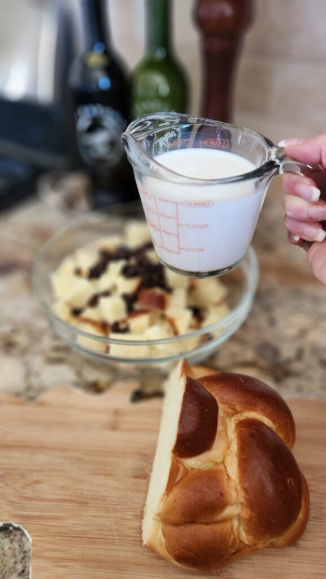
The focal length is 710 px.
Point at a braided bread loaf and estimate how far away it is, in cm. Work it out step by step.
Pixel: (222, 472)
Endpoints: (213, 569), (231, 375)
Size in pixels = sqrt((231 - 213)**2 + (569 - 375)**2) = 195 px
True size ~ 11.9 cm
Depth = focal length * true size / size in pixels = 710 * 11.9 / 195 = 43.3 cm
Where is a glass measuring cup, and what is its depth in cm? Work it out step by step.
Pixel: (200, 203)
Endpoints: (174, 113), (228, 271)
Size in pixels = sqrt((228 - 174)**2 + (271 - 113)**2) = 167 px
True size ~ 10.6 cm
Depth = focal length * true size / size in pixels = 710 * 10.6 / 167 = 45.1 cm
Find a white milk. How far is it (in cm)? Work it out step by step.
Pixel: (201, 210)
Endpoints: (201, 149), (201, 272)
Size in pixels = 272 - 149 = 123 px
True size ~ 7.7 cm
Depth = focal length * true size / size in pixels = 710 * 7.7 / 123 = 44.4 cm
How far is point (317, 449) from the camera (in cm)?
49.9
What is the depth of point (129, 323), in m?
0.56
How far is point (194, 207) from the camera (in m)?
0.43
